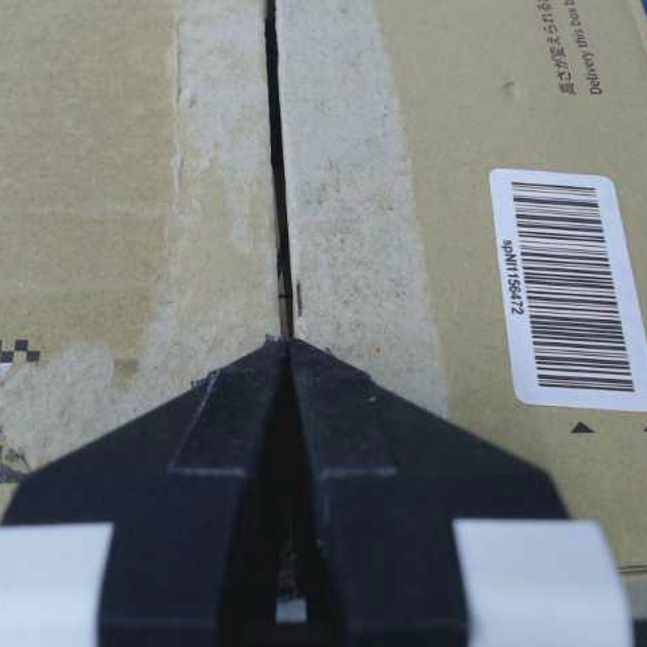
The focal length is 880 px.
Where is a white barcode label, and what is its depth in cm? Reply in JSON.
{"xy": [570, 285], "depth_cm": 18.7}
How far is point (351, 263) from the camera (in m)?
0.186
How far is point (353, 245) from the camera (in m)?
0.188
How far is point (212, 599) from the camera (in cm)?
7.6
